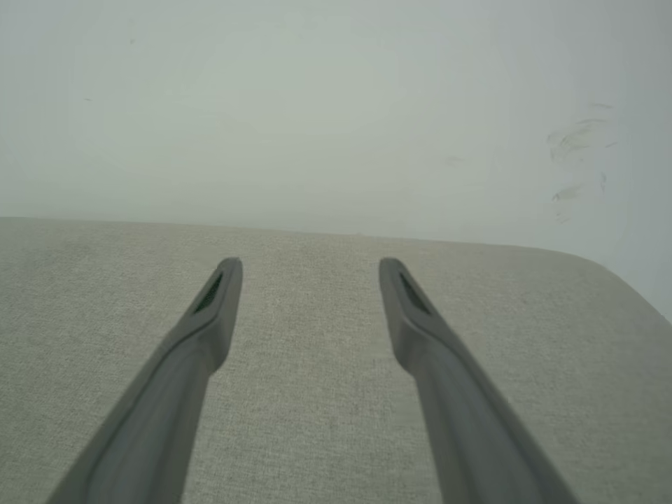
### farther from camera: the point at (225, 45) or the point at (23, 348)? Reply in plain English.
The point at (225, 45), I'd say.

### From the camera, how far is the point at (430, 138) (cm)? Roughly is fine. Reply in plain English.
It's about 57cm away.

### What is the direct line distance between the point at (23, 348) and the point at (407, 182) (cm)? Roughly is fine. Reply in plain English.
That's roughly 57cm.

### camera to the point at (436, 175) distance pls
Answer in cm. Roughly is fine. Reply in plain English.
Roughly 60cm.

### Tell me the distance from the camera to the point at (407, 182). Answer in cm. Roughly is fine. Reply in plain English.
That's 61cm.

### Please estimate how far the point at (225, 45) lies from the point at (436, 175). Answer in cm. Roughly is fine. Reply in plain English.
Roughly 41cm in a straight line.

